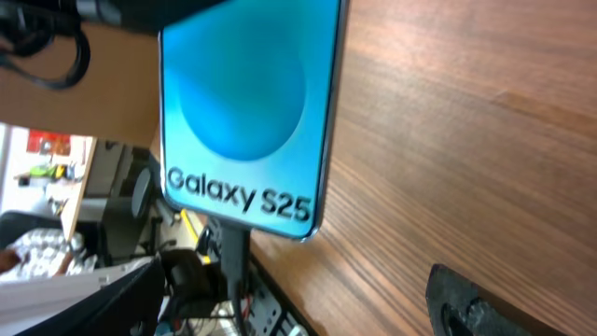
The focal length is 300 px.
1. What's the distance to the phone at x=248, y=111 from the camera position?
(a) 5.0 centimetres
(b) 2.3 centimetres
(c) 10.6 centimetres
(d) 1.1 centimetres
(c) 10.6 centimetres
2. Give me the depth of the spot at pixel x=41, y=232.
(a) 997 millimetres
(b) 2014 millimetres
(b) 2014 millimetres
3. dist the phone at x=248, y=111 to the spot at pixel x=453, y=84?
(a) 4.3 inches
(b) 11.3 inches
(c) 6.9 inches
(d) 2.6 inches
(b) 11.3 inches
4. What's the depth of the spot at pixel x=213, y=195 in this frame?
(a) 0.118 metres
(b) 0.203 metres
(a) 0.118 metres
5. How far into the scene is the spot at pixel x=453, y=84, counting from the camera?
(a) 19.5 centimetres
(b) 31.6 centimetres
(b) 31.6 centimetres
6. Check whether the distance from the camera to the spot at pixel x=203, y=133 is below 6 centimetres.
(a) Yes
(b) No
(b) No
